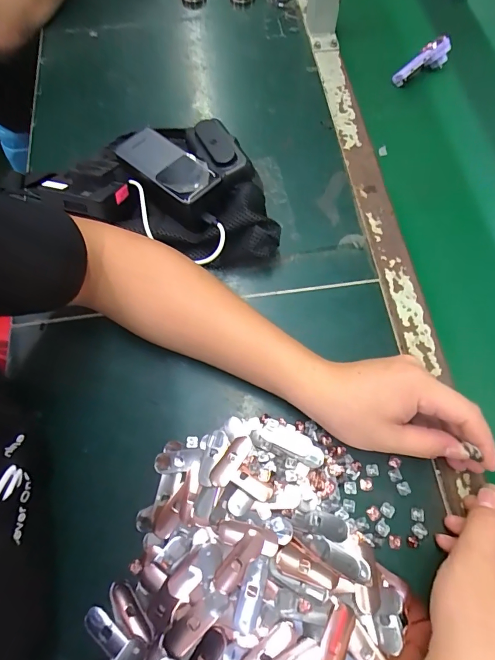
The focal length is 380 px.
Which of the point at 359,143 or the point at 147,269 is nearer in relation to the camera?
the point at 147,269

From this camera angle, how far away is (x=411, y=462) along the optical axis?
0.351 metres

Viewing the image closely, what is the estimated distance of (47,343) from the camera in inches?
15.88

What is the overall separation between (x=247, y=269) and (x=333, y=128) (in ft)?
0.751

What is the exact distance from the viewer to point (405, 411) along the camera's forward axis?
0.974 feet

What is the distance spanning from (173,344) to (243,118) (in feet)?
1.101

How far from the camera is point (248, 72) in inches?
21.35

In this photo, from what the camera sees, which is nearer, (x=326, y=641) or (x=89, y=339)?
(x=326, y=641)

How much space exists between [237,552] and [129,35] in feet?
2.139

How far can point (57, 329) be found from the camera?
0.407 meters

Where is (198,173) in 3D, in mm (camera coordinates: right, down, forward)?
(-51, -162, 397)

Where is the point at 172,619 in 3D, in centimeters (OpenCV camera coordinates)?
(-6.0, 23.0, 30.5)

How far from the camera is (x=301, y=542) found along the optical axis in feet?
1.047

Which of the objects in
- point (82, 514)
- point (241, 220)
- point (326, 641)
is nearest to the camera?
point (326, 641)

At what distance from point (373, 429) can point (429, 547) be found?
0.117 meters

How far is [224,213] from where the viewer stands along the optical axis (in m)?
0.402

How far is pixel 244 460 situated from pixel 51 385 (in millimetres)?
209

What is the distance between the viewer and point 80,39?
1.791 ft

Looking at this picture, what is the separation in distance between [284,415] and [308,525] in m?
0.095

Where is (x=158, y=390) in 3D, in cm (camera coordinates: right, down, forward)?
(-8.9, 6.0, 38.3)

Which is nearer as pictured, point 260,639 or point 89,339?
point 260,639

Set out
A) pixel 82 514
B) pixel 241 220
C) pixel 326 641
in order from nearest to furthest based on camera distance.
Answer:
pixel 326 641 < pixel 82 514 < pixel 241 220

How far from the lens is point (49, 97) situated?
1.716 ft
